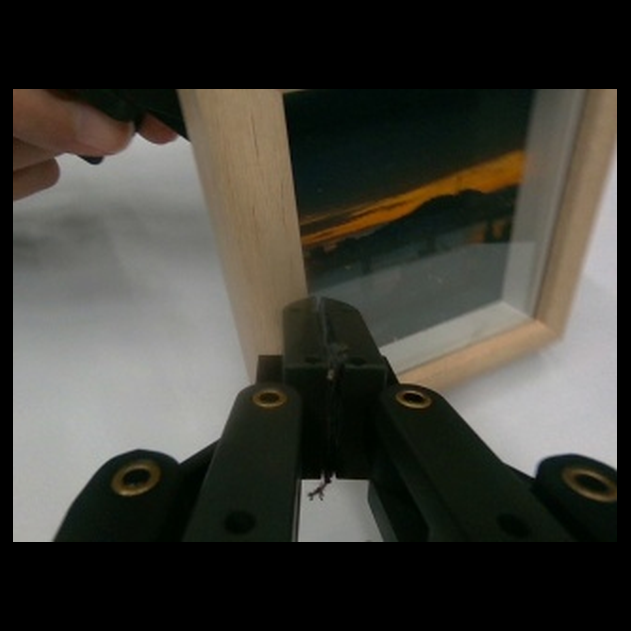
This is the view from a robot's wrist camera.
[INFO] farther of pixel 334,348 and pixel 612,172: Pixel 612,172
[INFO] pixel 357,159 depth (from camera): 0.11m
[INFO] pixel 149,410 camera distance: 0.15m
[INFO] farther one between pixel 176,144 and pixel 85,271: Pixel 176,144
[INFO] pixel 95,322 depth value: 0.17m
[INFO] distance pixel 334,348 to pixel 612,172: 0.26m
